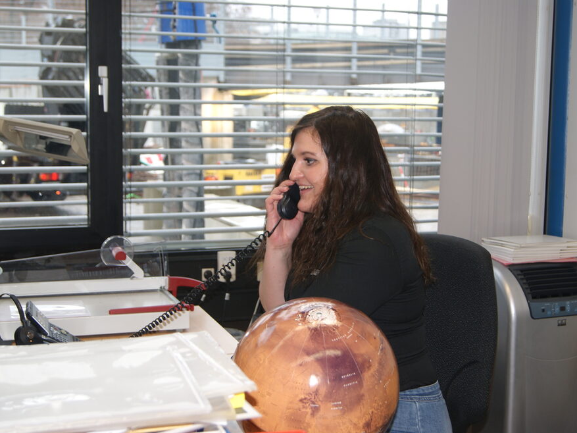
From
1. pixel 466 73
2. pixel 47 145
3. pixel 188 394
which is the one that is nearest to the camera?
pixel 188 394

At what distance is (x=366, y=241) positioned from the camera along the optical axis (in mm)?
1615

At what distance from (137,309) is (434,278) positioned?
2.65 feet

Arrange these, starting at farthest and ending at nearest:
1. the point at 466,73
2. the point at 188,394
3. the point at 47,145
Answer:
the point at 466,73 > the point at 47,145 > the point at 188,394

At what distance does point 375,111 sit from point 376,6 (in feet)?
1.64

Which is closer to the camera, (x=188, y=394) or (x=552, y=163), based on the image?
(x=188, y=394)

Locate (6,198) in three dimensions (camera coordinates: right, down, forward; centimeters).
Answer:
(-120, -8, 285)

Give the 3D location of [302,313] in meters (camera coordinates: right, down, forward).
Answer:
(0.02, 0.12, 0.83)

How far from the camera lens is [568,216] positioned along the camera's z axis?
2.91 m

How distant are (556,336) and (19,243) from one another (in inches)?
86.2

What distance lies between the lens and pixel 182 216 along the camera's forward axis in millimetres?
3029

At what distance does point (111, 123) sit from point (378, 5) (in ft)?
4.55

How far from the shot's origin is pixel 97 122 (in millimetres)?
2894

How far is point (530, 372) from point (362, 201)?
45.4 inches

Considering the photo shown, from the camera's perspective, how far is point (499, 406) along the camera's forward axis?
2.43 metres

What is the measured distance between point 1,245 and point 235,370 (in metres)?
2.40

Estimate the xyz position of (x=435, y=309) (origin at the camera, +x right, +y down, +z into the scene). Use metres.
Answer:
(0.42, 0.26, 1.88)

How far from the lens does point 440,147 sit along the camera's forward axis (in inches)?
130

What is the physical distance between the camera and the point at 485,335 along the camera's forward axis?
177 cm

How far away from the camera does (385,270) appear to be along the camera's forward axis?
5.23 ft

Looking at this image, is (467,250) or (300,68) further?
(300,68)

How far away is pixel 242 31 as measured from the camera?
10.0 feet

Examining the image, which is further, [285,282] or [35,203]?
[35,203]
